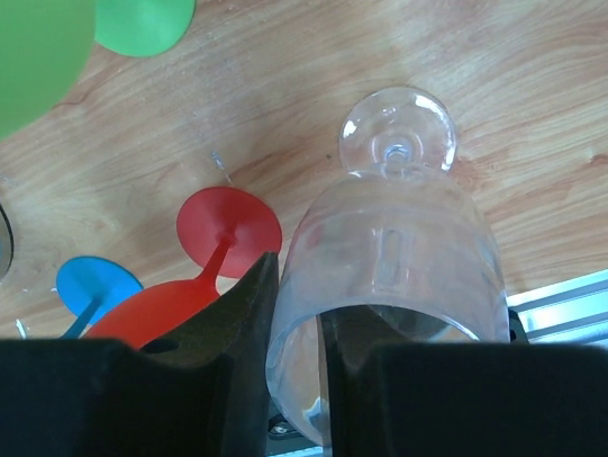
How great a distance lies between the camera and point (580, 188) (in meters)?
0.262

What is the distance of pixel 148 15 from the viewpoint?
0.768 ft

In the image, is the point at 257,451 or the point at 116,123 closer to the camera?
the point at 257,451

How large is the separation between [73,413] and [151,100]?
0.261 meters

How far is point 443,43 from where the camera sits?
227 mm

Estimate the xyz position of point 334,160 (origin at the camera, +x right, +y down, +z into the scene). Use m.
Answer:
(0.019, -0.042, 0.271)

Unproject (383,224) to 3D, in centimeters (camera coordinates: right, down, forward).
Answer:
(2.2, -0.1, 11.9)

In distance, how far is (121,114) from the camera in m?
0.271

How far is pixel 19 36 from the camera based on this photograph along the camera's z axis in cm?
10.8

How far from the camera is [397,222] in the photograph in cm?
12.0

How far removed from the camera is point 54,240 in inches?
13.07

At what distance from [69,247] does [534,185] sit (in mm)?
330

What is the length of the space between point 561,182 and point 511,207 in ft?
0.105

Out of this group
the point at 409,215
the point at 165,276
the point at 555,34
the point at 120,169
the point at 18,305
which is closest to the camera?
the point at 409,215

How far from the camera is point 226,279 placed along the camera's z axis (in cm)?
33.2

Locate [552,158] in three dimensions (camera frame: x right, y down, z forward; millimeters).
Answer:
(149, -42, 254)

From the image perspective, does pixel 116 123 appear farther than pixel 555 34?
Yes

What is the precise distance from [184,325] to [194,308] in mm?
123

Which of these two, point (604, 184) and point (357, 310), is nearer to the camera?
point (357, 310)

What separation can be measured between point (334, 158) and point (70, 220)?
19.8cm

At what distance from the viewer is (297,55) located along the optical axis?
0.788 feet

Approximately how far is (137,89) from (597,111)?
26.7 centimetres

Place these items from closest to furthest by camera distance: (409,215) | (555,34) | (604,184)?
(409,215)
(555,34)
(604,184)
